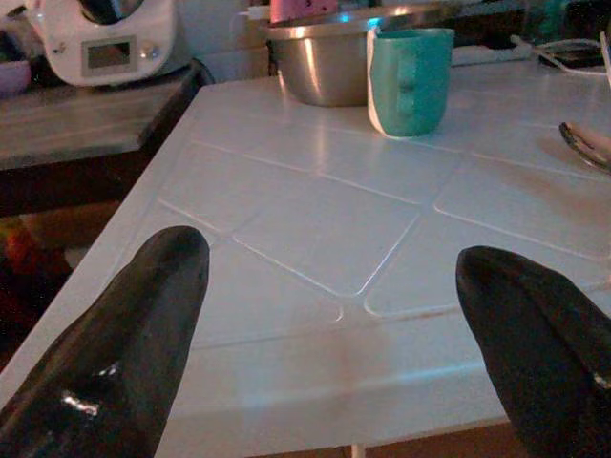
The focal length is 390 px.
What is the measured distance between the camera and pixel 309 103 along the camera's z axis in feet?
1.722

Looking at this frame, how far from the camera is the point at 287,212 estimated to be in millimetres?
280

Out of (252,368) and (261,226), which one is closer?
(252,368)

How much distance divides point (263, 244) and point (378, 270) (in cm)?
7.5

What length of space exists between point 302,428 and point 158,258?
110mm

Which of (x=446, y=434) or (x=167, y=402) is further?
(x=446, y=434)

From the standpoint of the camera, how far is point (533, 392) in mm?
71

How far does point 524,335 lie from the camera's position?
0.074 metres

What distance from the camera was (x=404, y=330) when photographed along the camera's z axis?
0.176 meters

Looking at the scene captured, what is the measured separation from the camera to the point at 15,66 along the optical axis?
86.1cm

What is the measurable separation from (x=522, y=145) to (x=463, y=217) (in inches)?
5.56

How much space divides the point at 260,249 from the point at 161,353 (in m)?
0.171

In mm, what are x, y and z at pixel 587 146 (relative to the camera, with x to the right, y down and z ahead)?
(209, -62, 288)

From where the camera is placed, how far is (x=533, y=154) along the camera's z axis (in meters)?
0.321

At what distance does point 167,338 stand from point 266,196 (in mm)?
235

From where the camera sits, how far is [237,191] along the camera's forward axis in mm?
319

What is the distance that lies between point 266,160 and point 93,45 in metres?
0.650

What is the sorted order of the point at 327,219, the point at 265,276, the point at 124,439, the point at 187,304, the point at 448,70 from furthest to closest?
the point at 448,70 → the point at 327,219 → the point at 265,276 → the point at 187,304 → the point at 124,439

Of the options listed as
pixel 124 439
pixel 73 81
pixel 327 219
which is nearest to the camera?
pixel 124 439

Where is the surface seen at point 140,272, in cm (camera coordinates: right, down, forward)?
(-3.3, 0.8, 7.6)

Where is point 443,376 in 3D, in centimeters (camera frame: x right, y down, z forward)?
(5.4, 5.9, 15.5)

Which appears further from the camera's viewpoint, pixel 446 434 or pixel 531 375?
pixel 446 434

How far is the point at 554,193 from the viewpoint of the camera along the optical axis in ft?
0.864
